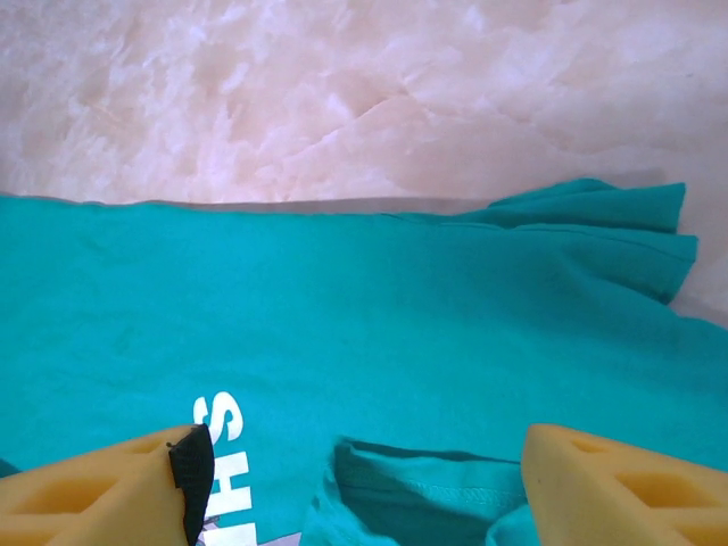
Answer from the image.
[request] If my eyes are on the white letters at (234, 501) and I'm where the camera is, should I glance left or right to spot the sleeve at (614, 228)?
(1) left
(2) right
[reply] 2
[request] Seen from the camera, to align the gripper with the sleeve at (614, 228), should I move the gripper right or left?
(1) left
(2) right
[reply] 2
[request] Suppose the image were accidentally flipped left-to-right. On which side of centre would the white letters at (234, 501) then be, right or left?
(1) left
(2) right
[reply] 2
